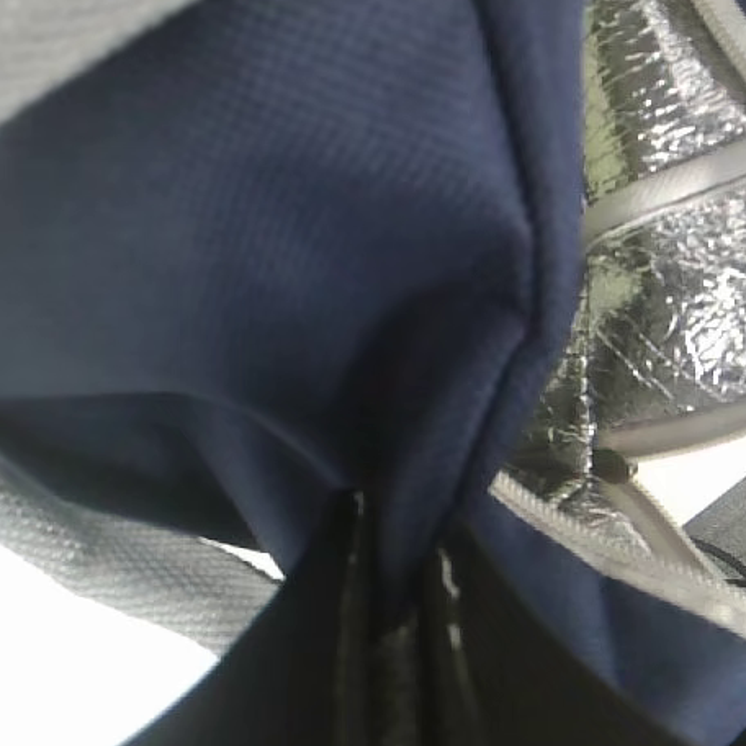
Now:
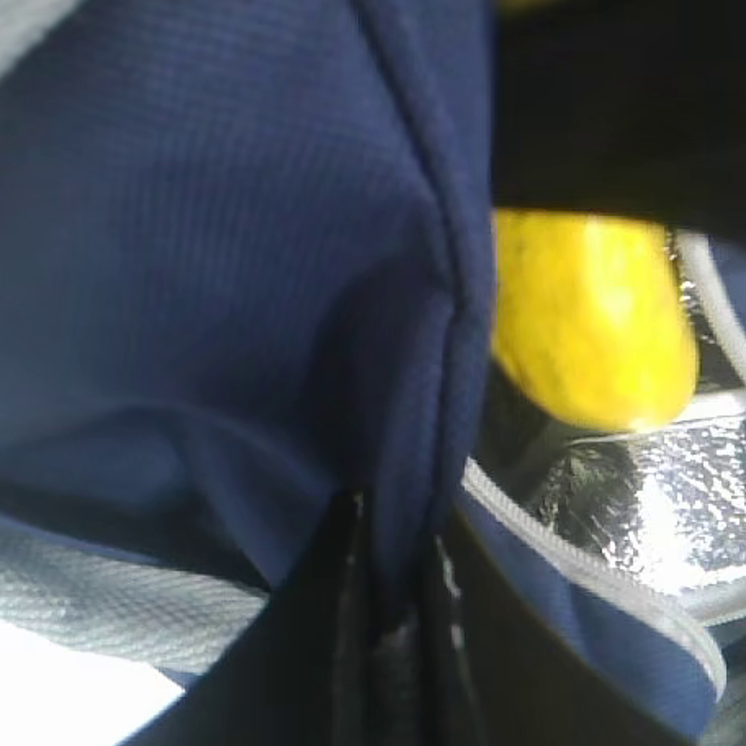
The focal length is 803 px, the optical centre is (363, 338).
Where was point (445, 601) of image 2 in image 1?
on the gripper
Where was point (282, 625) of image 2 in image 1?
on the gripper
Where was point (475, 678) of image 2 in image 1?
on the gripper
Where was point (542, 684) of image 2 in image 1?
on the gripper
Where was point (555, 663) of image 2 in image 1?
on the gripper
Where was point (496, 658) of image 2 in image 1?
on the gripper
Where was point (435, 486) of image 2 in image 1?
moved
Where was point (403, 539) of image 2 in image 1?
on the gripper
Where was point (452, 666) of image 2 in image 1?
on the gripper
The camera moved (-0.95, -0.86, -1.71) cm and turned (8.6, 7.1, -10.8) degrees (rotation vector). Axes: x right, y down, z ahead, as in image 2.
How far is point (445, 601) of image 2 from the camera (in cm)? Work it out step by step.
In image 1: it moves with the camera, so can't triangulate
Depth by eye: about 8.6 cm
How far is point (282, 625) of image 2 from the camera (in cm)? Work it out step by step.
In image 1: it moves with the camera, so can't triangulate
Depth by eye: about 8.2 cm
